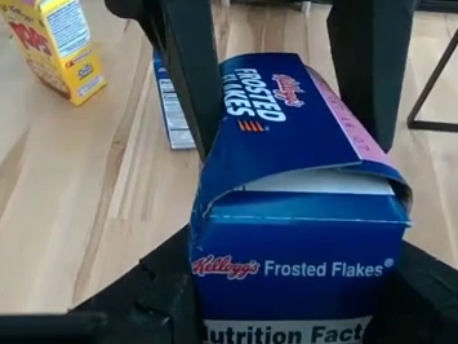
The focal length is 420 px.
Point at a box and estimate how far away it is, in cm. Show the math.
Location: (299, 220)
Opposite edges: (191, 218), (408, 221)
Apparent span = √((408 − 191)² + (221 − 218)²) = 217 px
Actual span ≈ 3.6 cm
Distance from the camera = focal length × actual span / apparent span = 420 × 3.6 / 217 = 7.0 cm
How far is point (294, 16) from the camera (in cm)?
54.5
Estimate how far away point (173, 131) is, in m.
0.393
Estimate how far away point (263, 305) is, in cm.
7.5
